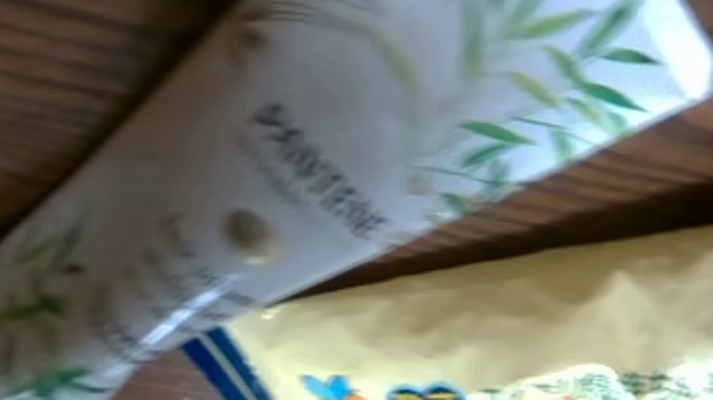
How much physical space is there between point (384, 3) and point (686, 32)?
0.060 metres

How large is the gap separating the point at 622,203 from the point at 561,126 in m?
0.042

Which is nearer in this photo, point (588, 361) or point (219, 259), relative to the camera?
point (219, 259)

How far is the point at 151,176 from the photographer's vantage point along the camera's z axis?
0.466 ft

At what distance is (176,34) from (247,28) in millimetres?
22

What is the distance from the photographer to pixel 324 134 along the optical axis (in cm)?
13.2

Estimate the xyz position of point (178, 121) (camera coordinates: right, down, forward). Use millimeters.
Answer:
(-36, -16, 138)

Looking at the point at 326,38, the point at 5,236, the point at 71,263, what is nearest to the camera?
the point at 326,38

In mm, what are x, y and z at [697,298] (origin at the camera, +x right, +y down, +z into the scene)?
(82, 24, 160)

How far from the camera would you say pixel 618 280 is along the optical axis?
0.544ft

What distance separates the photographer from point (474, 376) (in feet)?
0.585

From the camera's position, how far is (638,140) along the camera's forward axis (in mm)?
154

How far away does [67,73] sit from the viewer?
0.482 feet

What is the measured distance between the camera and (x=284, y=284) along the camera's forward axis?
15.0 centimetres

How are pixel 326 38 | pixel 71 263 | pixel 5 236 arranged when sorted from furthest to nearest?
1. pixel 5 236
2. pixel 71 263
3. pixel 326 38

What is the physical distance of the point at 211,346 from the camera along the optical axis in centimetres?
17.9

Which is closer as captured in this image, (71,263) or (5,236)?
(71,263)

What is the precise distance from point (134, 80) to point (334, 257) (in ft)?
0.190

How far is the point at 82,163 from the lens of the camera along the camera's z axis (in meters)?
0.161

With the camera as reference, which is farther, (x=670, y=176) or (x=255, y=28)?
(x=670, y=176)

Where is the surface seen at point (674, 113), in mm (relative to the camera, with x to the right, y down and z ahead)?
(71, -19, 150)

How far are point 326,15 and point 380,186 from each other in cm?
3.6

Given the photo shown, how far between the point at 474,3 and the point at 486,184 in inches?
1.52
